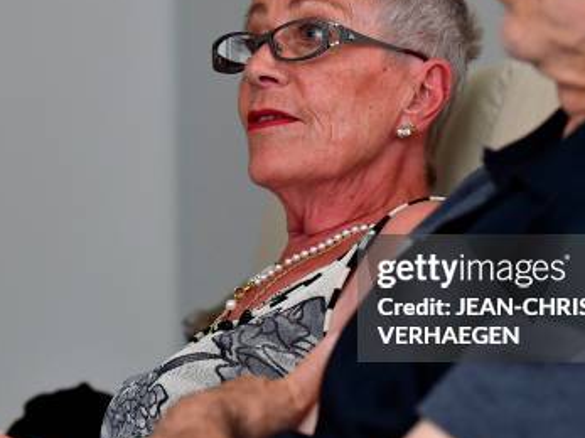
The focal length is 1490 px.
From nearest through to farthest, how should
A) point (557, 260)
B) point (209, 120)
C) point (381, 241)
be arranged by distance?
point (557, 260), point (381, 241), point (209, 120)

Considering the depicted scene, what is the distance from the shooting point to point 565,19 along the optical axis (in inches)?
42.4

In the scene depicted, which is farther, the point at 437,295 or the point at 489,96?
the point at 489,96

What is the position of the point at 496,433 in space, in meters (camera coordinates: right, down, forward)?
(0.12, 0.13, 0.89)

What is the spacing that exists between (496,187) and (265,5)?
886 millimetres

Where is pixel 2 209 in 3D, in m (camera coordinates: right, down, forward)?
(-0.71, -0.02, 3.65)

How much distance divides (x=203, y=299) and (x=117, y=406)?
1.98 m

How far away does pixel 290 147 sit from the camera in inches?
75.3

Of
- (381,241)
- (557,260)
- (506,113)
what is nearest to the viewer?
(557,260)

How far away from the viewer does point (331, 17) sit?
189 centimetres

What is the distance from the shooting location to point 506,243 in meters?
1.05

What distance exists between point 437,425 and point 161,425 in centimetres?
30

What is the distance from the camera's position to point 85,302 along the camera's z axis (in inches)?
146

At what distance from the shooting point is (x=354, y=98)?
1.90 meters

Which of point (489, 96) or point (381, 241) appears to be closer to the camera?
point (381, 241)

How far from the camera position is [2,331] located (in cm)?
367

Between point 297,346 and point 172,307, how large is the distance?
2.15 m

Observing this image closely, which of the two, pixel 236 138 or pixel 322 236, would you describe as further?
pixel 236 138

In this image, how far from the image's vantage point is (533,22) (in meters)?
1.10

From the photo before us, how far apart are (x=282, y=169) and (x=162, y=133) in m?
1.85

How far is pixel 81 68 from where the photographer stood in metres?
3.67

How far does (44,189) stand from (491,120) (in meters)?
2.02

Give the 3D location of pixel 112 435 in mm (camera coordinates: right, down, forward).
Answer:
(-205, 246, 1703)
